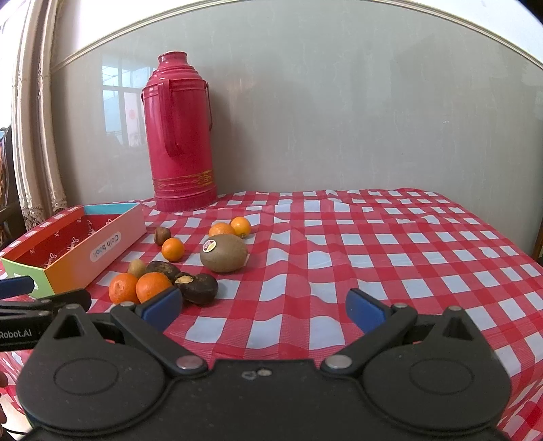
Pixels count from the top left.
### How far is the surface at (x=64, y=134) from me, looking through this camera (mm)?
627 mm

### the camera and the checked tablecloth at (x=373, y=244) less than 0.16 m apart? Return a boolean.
False

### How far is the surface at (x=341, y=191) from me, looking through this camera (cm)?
58.2 cm

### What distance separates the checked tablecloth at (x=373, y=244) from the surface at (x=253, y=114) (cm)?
41.9 cm

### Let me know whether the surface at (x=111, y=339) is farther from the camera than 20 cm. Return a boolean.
False

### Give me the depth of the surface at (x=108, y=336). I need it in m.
0.074 m

